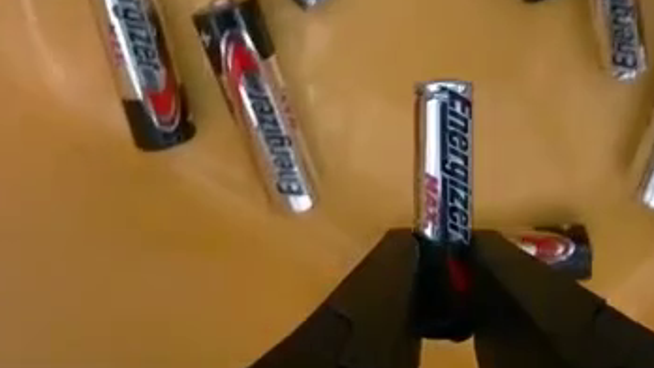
I need to move sideways to line up with the silver battery located at (442, 158), and the move is 0.1 cm left.
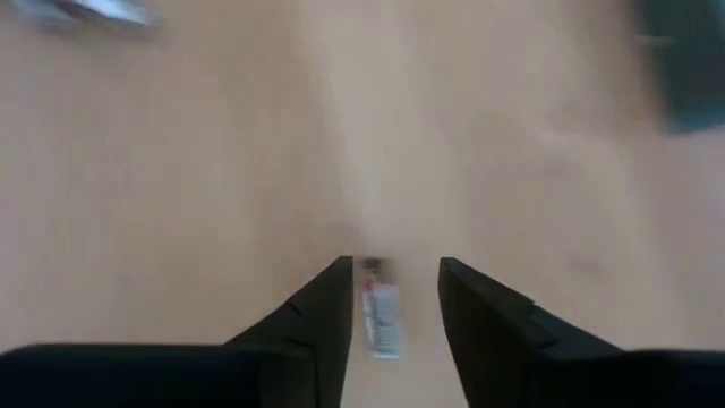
I need to move sideways to line up with the loose battery located at (381, 321), and the move is 0.4 cm left.
